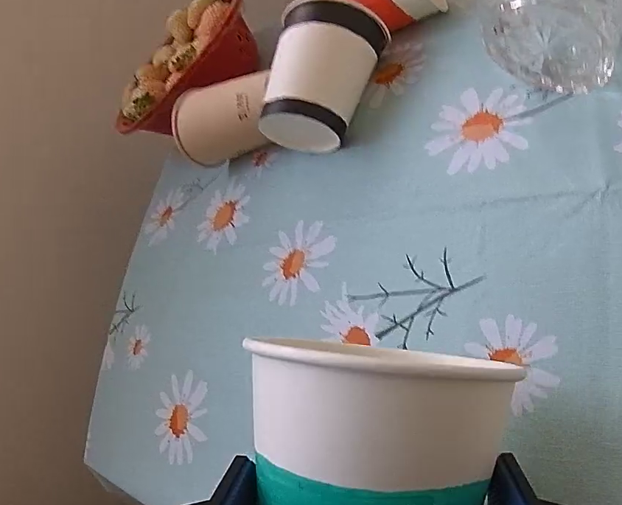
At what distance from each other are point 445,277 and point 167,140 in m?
0.728

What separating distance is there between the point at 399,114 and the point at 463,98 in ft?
0.141

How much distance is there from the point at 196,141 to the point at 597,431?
0.320 metres

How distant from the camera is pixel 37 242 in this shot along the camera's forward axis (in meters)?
0.608

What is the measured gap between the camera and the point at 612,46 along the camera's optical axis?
16.1cm

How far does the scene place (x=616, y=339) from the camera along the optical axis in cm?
13.9

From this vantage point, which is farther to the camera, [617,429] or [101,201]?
[101,201]

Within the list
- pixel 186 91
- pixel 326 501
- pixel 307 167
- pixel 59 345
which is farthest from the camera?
pixel 59 345

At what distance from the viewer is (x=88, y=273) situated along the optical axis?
0.670 m

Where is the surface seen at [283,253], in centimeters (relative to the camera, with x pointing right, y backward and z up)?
(-1.7, -28.4, -0.1)

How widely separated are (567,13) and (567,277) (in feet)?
0.401

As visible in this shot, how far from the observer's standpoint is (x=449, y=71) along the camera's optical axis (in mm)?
262

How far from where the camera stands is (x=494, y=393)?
8.5 centimetres

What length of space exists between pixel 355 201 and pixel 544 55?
0.439ft

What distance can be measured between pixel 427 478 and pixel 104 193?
0.742 meters

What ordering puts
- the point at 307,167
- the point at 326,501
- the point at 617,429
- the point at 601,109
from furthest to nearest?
1. the point at 307,167
2. the point at 601,109
3. the point at 617,429
4. the point at 326,501

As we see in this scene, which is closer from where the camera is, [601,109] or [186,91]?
[601,109]

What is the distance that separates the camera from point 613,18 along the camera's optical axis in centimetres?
15.6

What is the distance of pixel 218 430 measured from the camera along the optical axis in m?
0.258

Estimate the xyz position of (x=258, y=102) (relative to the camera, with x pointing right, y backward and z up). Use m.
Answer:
(-0.038, -0.302, 0.105)

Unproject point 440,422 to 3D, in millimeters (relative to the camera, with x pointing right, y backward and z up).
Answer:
(25, -80, -32)

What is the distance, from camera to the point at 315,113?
0.857ft

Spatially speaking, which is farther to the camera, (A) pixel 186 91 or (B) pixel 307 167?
(A) pixel 186 91
